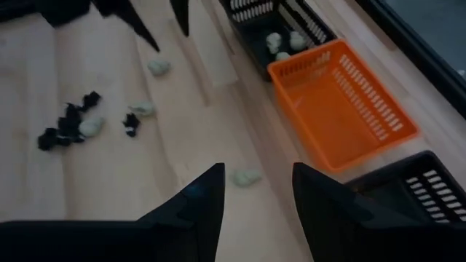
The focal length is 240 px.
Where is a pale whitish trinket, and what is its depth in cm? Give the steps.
Pixel: (159, 66)
Endpoints: (148, 68), (170, 68)
Span in the image = 170 - 148 = 22 px
Physical span: about 3.4 cm
Depth = focal length * physical span / span in the image = 240 * 3.4 / 22 = 37.1 cm
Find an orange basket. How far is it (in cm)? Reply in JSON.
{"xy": [352, 123], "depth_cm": 31.9}
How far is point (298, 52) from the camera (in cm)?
37.6
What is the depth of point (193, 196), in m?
0.072
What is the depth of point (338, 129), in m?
0.316
